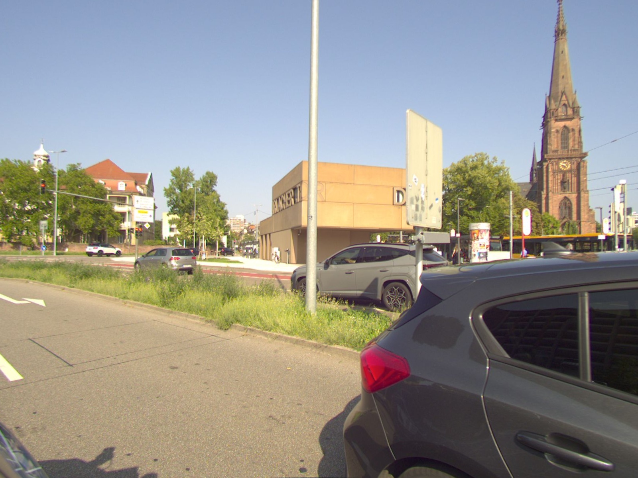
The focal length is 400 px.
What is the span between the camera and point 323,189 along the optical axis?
29319 millimetres

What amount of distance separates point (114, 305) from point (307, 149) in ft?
20.8

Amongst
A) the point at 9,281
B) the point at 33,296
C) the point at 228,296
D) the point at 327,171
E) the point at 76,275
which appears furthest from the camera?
the point at 327,171

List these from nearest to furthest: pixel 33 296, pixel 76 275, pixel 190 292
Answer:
1. pixel 190 292
2. pixel 33 296
3. pixel 76 275

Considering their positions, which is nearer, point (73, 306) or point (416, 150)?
point (416, 150)

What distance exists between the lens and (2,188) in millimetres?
77312

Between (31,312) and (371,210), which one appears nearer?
(31,312)

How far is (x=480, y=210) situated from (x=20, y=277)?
76.0 m

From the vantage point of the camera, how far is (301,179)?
29.0 meters

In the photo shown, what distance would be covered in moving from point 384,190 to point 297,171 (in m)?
6.90

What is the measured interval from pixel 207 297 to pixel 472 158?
79963 mm

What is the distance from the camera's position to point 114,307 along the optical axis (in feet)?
31.3

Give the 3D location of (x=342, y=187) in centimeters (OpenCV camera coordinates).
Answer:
(177, -376, 2977)

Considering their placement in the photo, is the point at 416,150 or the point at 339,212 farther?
the point at 339,212

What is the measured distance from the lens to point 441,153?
6393mm

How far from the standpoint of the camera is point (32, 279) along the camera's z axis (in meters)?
15.3

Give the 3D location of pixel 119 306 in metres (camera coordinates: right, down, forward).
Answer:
(-4.85, 1.59, 9.68)

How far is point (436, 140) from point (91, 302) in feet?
31.2

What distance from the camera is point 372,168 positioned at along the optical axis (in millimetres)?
30553

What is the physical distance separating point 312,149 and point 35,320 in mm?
6451

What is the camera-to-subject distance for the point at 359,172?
3020 cm

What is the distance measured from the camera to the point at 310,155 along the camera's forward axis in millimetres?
7421

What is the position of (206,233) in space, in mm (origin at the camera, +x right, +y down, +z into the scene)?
(-11741, -601, 41548)
